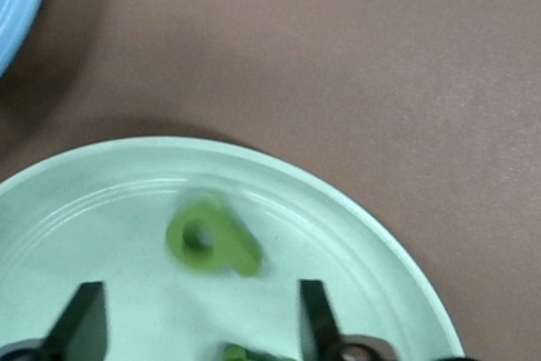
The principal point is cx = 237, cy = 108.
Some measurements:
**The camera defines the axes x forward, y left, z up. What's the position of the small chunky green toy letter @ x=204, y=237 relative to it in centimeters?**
(18.8, 1.1, -4.5)

